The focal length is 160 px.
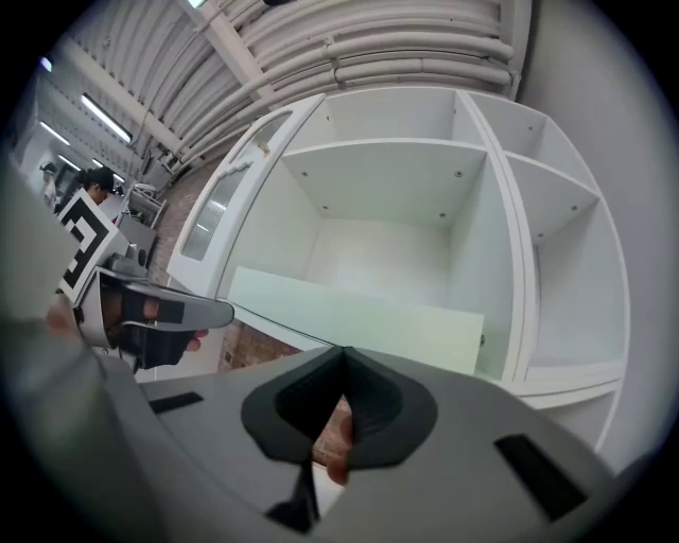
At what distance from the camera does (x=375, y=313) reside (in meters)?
0.15

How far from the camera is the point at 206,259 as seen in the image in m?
0.24

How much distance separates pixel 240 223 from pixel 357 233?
312 mm

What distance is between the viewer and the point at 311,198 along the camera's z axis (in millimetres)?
422

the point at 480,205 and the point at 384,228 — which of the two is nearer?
the point at 480,205

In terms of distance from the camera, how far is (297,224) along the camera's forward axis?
15.81 inches

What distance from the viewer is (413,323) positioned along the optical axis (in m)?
0.14

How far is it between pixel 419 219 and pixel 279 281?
1.230 ft

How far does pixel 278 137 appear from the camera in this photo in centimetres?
29.8

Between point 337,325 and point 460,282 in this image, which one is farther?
point 460,282

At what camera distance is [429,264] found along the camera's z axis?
0.38 metres

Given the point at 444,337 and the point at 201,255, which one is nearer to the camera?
the point at 444,337

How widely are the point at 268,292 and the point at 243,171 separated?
32.9cm

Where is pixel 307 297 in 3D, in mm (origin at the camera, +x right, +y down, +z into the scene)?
(-40, 31, 177)

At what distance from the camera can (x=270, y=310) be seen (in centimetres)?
18.9

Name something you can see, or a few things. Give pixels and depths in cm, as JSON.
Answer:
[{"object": "board", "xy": [361, 317], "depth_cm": 15.2}]

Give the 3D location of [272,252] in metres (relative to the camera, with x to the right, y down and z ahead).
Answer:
(-0.154, -0.038, 0.334)

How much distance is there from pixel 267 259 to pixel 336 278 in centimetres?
19.5
